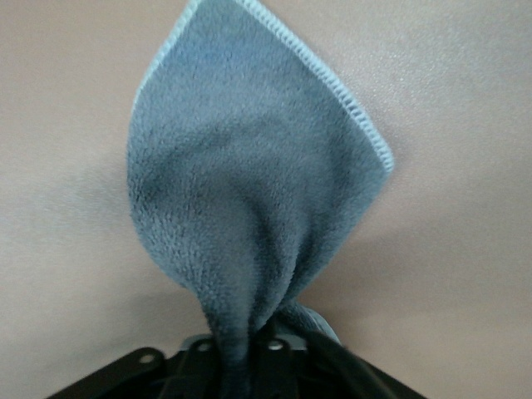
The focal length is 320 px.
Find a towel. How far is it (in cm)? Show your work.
Location: (259, 162)
Edges: (140, 239), (369, 120)
Span in pixels = √((369 − 140)² + (239 − 120)²) = 258 px
True span ≈ 11.3 cm
Depth = focal length × true span ÷ span in pixels = 320 × 11.3 ÷ 258 = 14.0 cm
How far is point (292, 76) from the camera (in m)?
0.140
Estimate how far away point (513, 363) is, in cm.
15.7
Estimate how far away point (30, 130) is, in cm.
15.4
